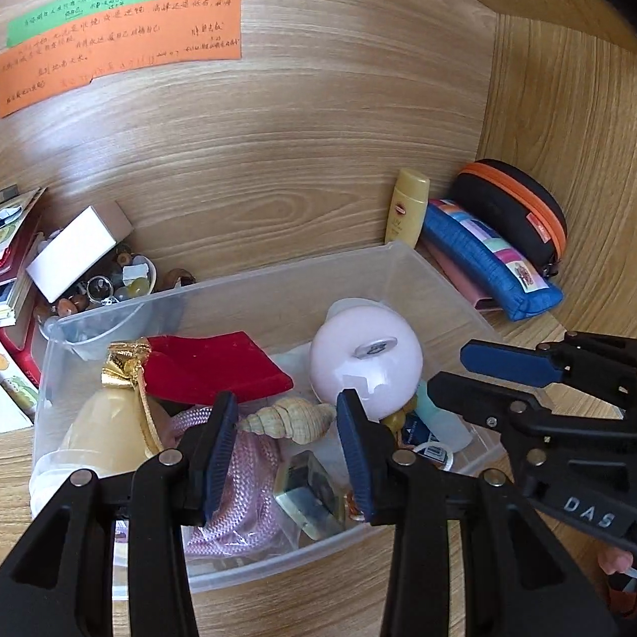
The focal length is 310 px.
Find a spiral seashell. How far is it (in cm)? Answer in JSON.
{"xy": [289, 423], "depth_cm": 12.3}
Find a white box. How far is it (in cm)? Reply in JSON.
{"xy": [77, 251], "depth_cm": 17.1}
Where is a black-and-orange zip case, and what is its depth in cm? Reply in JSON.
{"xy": [515, 207], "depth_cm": 24.1}
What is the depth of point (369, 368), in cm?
14.0
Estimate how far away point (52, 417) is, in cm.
12.2
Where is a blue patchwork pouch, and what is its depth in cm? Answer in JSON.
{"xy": [490, 257], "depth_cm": 24.8}
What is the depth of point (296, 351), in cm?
21.3
